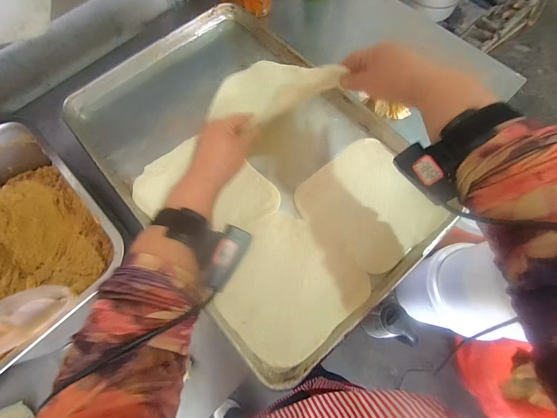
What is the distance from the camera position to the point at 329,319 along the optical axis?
1.240 ft

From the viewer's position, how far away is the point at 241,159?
33.6 centimetres

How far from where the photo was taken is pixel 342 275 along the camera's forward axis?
15.58 inches

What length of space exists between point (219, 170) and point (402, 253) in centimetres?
29.4

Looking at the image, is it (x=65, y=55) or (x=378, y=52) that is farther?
(x=65, y=55)

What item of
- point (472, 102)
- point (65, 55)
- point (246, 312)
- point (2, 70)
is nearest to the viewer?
point (472, 102)

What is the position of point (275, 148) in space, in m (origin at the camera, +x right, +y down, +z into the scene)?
(-0.006, -0.106, 0.477)

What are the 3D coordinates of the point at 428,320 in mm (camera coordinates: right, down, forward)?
(564, 419, 1030)

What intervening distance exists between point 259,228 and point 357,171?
0.622 ft

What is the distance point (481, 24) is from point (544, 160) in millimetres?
1723

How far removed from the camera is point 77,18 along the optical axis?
0.616 meters

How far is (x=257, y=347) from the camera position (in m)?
0.371

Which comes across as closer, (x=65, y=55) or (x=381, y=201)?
(x=381, y=201)

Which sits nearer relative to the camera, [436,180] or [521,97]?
[436,180]

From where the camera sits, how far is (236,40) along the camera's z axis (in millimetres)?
562

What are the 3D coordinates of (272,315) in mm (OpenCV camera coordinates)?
(-8, 151, 388)

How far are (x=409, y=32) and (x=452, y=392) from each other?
1.108m

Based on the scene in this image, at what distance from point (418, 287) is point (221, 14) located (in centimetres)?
110.1

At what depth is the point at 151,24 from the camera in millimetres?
761

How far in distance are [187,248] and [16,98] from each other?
72.3cm

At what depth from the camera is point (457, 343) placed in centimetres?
91.7

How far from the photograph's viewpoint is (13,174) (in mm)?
509

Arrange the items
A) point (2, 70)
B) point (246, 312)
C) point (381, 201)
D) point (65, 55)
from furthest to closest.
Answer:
point (65, 55) > point (2, 70) > point (381, 201) > point (246, 312)
